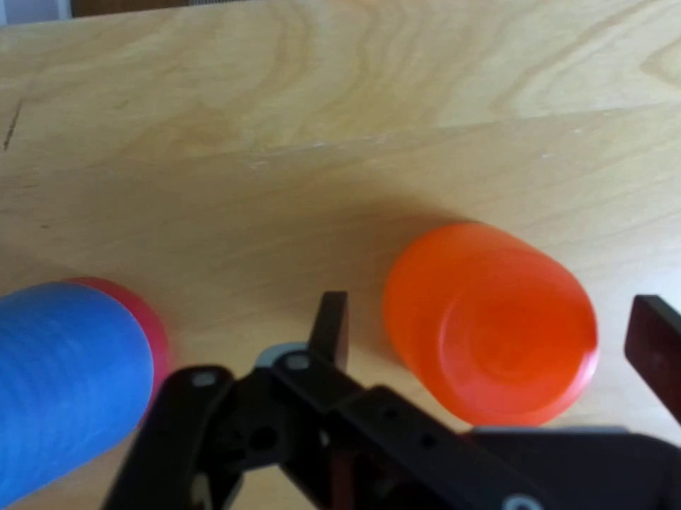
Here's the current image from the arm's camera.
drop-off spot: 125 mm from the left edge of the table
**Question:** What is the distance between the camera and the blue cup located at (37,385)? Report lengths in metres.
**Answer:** 0.170

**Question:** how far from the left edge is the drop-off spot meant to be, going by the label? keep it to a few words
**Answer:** 125 mm

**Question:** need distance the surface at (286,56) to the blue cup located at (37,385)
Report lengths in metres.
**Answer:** 0.160

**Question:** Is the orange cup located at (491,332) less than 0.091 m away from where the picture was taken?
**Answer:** no

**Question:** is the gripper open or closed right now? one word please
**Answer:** open

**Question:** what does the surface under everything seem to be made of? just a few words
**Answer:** light-coloured wood

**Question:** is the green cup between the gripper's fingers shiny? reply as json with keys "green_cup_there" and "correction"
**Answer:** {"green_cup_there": false, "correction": "the cup between the fingers is orange, not green, and it does look shiny"}

